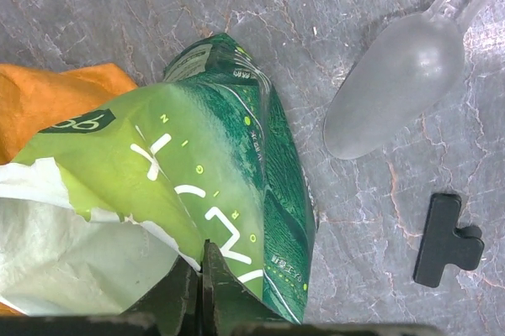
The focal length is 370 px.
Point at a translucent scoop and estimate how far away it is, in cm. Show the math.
Location: (404, 75)
Opposite edges: (376, 39), (432, 104)
Apparent size = √((432 − 376)² + (104 − 39)²) = 86 px
Physical size ≈ 5.9 cm
Depth = focal length × physical size / apparent size = 370 × 5.9 / 86 = 25.4 cm
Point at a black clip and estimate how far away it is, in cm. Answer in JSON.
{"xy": [451, 245], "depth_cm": 31.8}
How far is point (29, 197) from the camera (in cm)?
11.0
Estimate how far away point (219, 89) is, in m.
0.181
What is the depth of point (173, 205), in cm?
13.4
